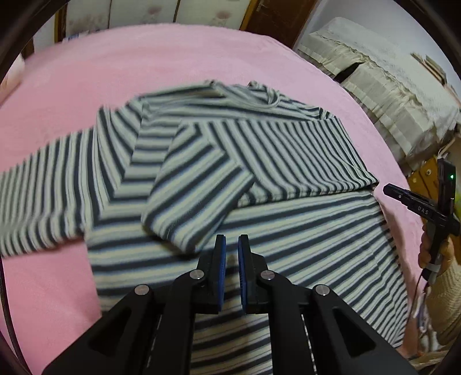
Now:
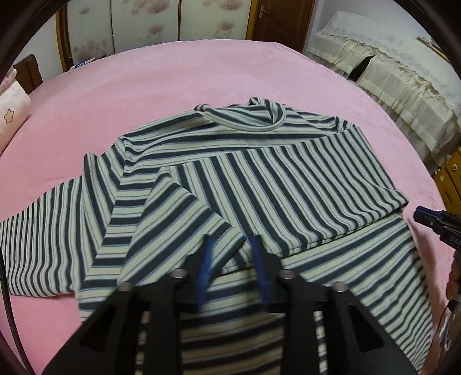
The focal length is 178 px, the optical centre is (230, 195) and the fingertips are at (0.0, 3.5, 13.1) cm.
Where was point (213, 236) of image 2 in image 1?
[229, 175]
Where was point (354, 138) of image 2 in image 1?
[334, 126]
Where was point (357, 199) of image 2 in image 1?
[335, 171]
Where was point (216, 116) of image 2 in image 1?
[225, 90]
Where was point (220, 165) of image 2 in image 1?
[229, 128]
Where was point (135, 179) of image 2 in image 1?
[154, 131]
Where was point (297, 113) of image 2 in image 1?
[288, 100]
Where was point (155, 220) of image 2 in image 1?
[179, 162]
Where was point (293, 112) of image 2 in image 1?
[285, 98]
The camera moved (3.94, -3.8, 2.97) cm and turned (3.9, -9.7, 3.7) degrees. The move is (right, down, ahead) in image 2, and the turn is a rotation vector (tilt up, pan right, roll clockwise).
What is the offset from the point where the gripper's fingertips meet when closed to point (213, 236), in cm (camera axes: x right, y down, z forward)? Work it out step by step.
Same point in image 1: (229, 175)
Lens distortion: small
Without the rotation = (229, 175) rotated by (-3.9, 9.7, -3.7) degrees = (258, 186)
Shift in y = 186 - 236 = -50 px
Pixels from centre = 186 - 195 = -9 px
Depth = (focal length · move down - pixels from centre · move ahead) / shift = (178 · (-3.8) - (-9) · 2.97) / (-50) = (-676.4 - (-26.73)) / (-50) = -649.67 / (-50) = 13.0 cm
Right of the camera = (x - centre x) · depth / focal length = (213 - 230) · 13.0 / 178 = -1.2 cm
Down from the camera = (y - centre y) · depth / focal length = (236 - 195) · 13.0 / 178 = 3.0 cm
Offset = (right, down, depth) - fingertips = (-1.2, 3.0, 13.0) - (0.0, 3.5, 13.1) = (-1.2, -0.5, -0.1) cm
Would closing now pinch that exact spot? yes
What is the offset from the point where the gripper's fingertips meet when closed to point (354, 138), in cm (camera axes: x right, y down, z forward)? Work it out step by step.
Same point in image 1: (334, 126)
Lens distortion: too large to triangulate
Depth by eye ≈ 23.6 cm
Right of the camera ≈ 21.0 cm
Down from the camera ≈ -9.7 cm
Offset = (right, down, depth) - fingertips = (21.0, -9.7, 23.6) - (0.0, 3.5, 13.1) = (21.0, -13.2, 10.5) cm
Would closing now pinch that exact spot? no
